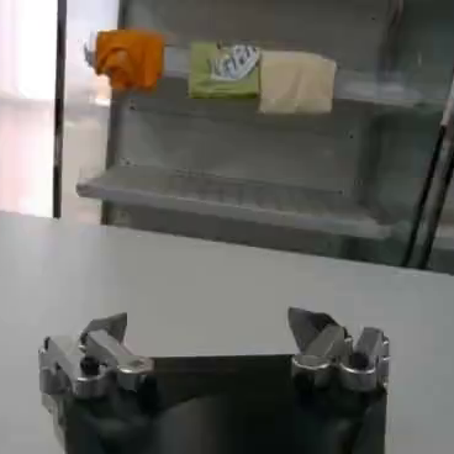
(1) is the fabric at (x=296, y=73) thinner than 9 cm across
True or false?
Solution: False.
